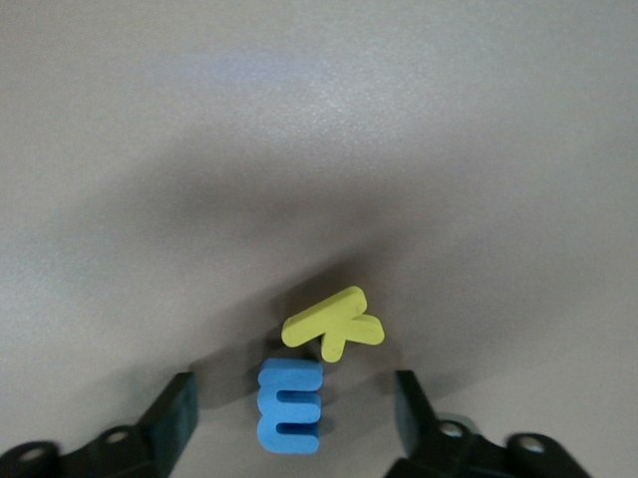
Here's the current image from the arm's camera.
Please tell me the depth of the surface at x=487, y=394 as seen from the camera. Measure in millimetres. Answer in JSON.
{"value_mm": 157}
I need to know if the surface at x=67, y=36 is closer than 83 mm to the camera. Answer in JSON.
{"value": false}
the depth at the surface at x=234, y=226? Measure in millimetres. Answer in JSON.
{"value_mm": 142}
